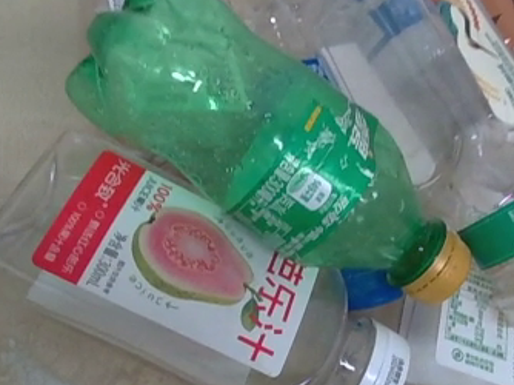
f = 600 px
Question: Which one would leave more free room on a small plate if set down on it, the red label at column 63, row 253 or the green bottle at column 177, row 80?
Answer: The red label

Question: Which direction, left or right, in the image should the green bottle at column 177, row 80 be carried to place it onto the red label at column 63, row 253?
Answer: Left

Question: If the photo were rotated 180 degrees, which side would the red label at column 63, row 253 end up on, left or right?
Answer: Right

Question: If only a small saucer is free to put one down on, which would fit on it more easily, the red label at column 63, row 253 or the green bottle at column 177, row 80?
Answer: The red label

